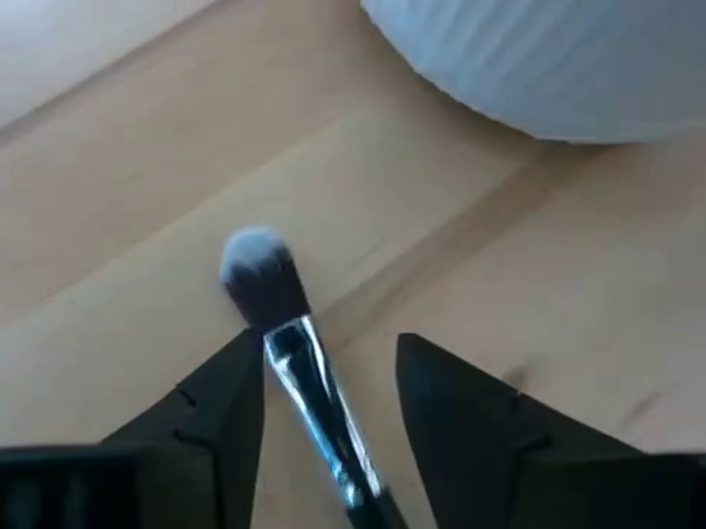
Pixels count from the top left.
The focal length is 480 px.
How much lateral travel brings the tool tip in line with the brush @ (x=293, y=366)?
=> 1.0 cm to the left
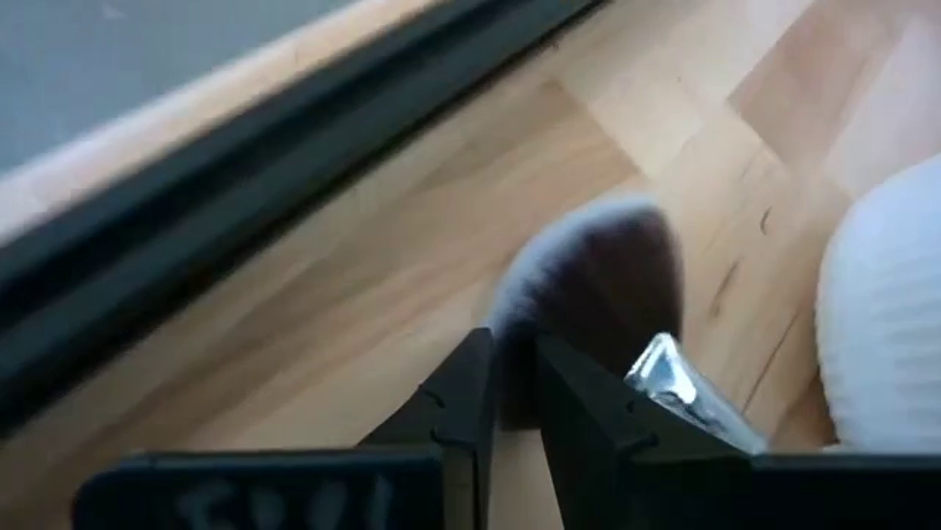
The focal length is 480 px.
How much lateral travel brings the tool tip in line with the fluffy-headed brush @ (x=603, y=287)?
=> 2.4 cm to the right
